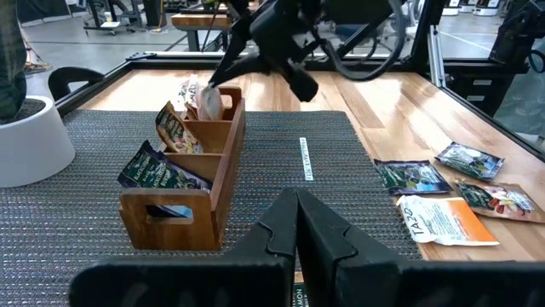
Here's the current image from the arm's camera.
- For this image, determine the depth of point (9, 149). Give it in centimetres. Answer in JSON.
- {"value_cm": 29.3}
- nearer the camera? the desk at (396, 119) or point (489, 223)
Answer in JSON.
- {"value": "point (489, 223)"}
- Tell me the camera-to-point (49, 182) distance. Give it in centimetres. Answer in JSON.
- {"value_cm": 32.2}
